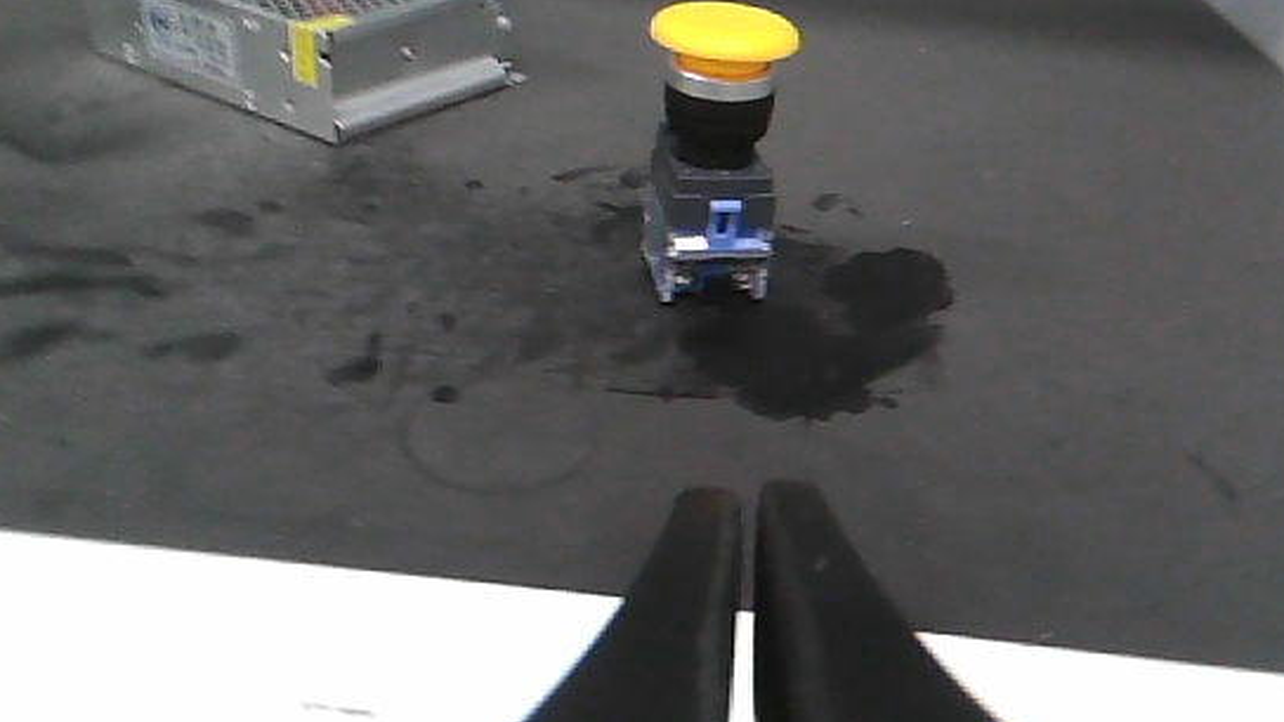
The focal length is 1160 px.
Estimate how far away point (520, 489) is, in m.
0.251
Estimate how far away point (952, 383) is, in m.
0.306
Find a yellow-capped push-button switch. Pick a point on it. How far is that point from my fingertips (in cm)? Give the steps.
Where the fingertips would meet: pixel (744, 571), depth ~ 12.0 cm
Yellow-capped push-button switch: pixel (718, 41), depth ~ 29.6 cm
Forward = object depth - fingertip depth = 29.6 - 12.0 = 17.6 cm
Right of the fingertips ~ -0.7 cm
Down from the fingertips ~ -9.1 cm
Total distance = sqrt(forward**2 + right**2 + down**2) = sqrt(17.6**2 + (-0.7)**2 + (-9.1)**2) = 19.8 cm
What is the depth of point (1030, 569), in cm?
24.4
